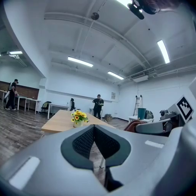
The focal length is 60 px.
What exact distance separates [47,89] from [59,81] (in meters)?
0.957

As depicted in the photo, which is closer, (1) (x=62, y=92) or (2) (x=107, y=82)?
(1) (x=62, y=92)

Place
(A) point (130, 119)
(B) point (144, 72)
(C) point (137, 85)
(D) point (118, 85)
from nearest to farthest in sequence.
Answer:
1. (A) point (130, 119)
2. (B) point (144, 72)
3. (C) point (137, 85)
4. (D) point (118, 85)

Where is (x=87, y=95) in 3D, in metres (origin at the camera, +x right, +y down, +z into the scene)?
(-0.740, -0.196, 3.859)

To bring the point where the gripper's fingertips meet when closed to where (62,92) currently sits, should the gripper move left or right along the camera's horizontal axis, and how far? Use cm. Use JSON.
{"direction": "left", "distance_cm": 218.0}

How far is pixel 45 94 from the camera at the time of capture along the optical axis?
2686 mm

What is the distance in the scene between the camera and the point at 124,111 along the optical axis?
4.325m

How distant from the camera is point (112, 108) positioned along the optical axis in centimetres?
482.1

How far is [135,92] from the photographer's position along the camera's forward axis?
3.828m

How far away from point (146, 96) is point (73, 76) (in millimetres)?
4863

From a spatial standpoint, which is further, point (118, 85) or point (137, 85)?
point (118, 85)

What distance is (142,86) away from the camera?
133.30 inches

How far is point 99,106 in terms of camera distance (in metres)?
3.157

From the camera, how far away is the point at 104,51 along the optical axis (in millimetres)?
2264

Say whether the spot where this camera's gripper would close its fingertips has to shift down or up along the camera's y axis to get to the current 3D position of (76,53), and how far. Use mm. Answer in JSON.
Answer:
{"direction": "up", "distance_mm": 2270}

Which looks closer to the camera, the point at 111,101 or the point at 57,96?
the point at 57,96

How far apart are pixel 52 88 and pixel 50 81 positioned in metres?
0.477

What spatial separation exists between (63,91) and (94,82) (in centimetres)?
222.5

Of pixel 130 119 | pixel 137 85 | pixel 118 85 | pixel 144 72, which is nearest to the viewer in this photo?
pixel 130 119

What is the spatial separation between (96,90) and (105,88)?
83.5 centimetres

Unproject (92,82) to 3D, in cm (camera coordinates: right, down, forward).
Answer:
(-36.7, -112.1, 405.3)

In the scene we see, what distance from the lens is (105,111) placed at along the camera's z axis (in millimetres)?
4506

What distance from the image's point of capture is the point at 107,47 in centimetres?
206.6

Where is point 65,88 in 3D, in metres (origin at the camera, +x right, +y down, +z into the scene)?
(-1.997, -0.603, 3.229)

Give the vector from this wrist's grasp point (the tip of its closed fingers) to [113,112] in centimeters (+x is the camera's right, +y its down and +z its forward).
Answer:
(130.5, 115.4, 473.8)

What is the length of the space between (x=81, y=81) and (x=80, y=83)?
194mm

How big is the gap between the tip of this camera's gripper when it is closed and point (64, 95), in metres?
3.786
